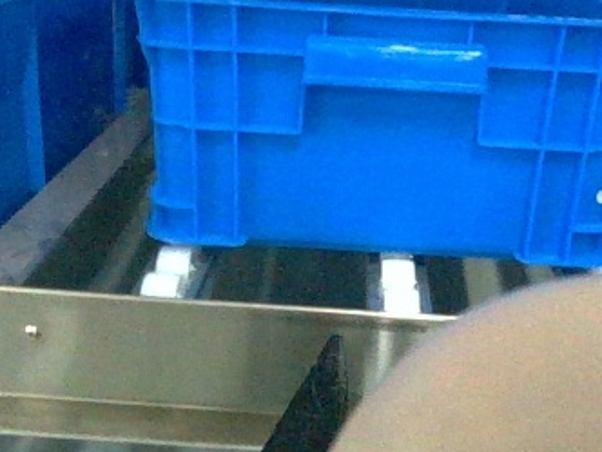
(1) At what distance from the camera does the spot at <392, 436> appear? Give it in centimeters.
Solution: Roughly 7.6 cm from the viewpoint.
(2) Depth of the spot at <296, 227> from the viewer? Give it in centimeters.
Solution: Somewhere near 48.8 cm.
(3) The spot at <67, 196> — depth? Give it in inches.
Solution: Approximately 21.1 in.
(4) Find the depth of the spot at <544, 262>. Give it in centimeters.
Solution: Looks like 47.8 cm.
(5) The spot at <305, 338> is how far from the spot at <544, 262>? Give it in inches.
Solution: Just about 7.0 in.
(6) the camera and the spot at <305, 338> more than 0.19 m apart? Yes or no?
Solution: Yes
